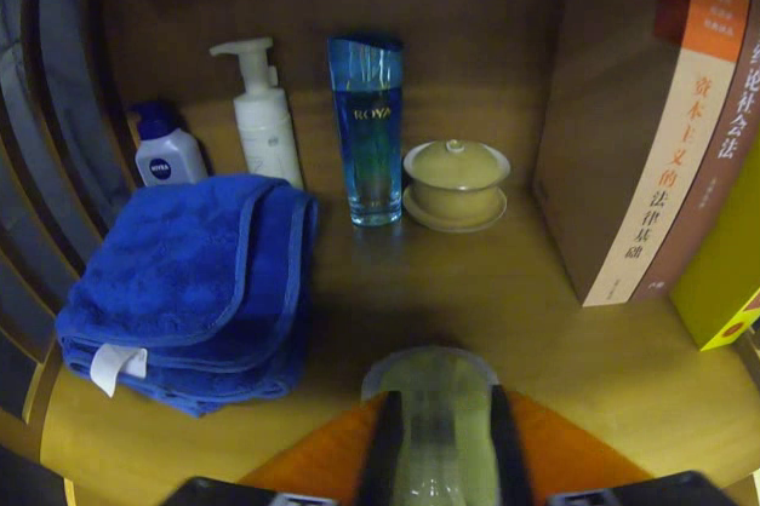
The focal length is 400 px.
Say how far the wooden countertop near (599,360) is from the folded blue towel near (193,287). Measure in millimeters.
about 259 millimeters

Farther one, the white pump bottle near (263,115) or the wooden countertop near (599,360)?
the white pump bottle

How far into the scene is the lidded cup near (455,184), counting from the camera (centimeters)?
about 29.6 centimeters

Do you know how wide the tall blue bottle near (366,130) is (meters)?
about 0.048 meters

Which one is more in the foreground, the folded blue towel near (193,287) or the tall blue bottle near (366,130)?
the folded blue towel

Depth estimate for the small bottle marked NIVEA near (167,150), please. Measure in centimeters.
about 28.2 centimeters

